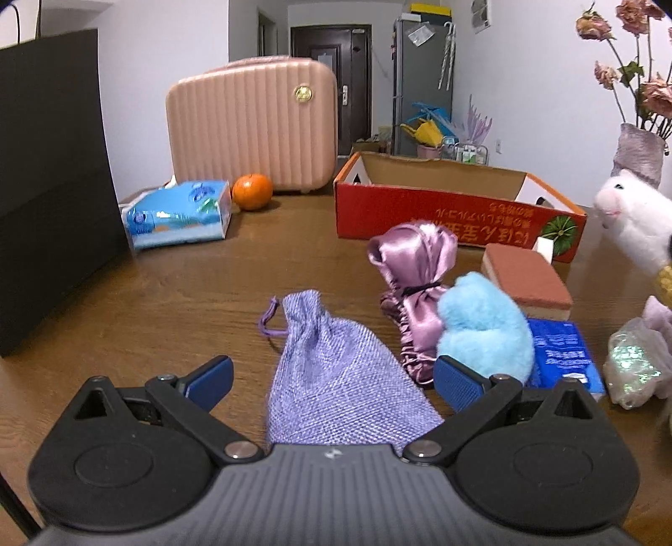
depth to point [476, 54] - 171.6 centimeters
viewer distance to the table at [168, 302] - 27.3 centimeters
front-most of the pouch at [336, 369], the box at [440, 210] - The pouch
